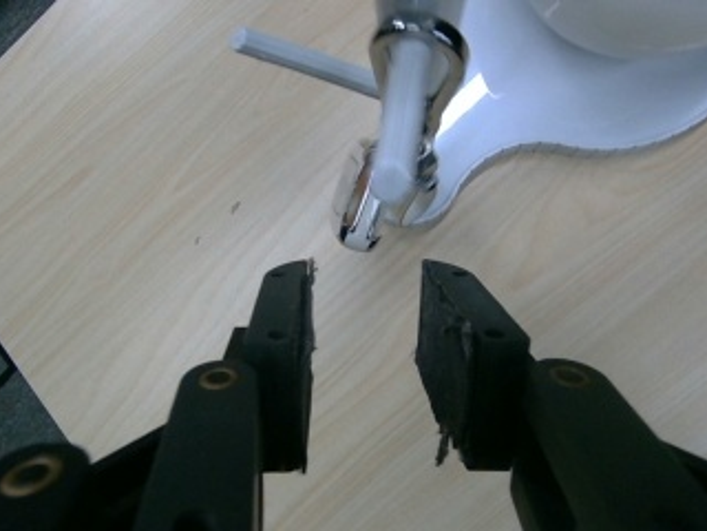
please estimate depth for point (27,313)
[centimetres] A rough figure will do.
About 32 centimetres from the camera.
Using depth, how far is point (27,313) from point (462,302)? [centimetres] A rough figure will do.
Somewhere around 35 centimetres.
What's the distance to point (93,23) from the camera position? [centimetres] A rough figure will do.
Maybe 32 centimetres.
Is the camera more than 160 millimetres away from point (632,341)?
yes
